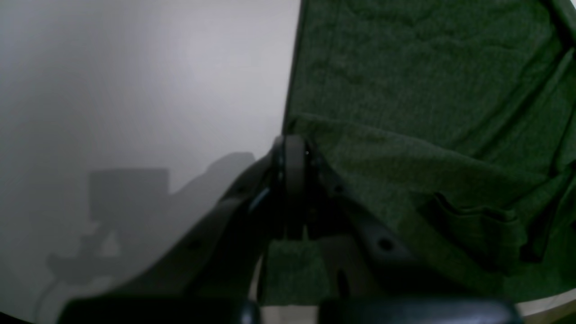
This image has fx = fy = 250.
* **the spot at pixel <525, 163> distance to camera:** 19.2 centimetres
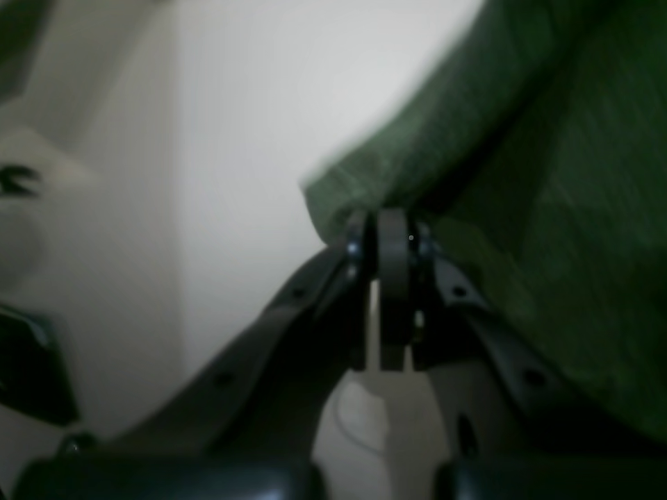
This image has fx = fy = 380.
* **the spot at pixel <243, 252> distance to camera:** 28.6 centimetres
